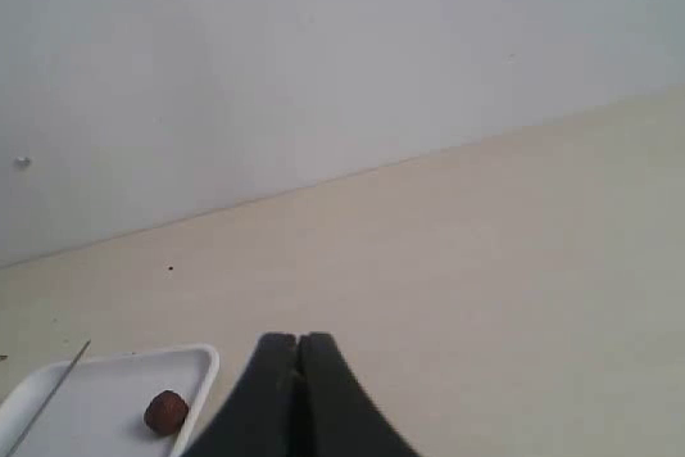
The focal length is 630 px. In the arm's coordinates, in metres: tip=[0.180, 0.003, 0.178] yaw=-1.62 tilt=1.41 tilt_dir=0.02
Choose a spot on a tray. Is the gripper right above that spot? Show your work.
Tray: pixel (89, 440)
Going straight down, the gripper lands: below the image
Error right in the image ~ -0.229 m
Error up in the image ~ 0.214 m
Image right, in the arm's axes = (cos(yaw), sin(yaw)) = (cos(-1.62), sin(-1.62)) = (-0.049, -0.999)
Image up, in the arm's axes = (-sin(yaw), cos(yaw)) = (0.999, -0.049)
Move = error right * image right + error up * image up = -0.229 * (-0.049, -0.999) + 0.214 * (0.999, -0.049) = (0.225, 0.218) m
Goal = tip + move = (0.180, 0.003) + (0.225, 0.218) = (0.405, 0.221) m
Length of the move = sqrt(0.225**2 + 0.218**2) = 0.313 m
Lined up (within 0.02 m)? 0.313 >= 0.02, so no
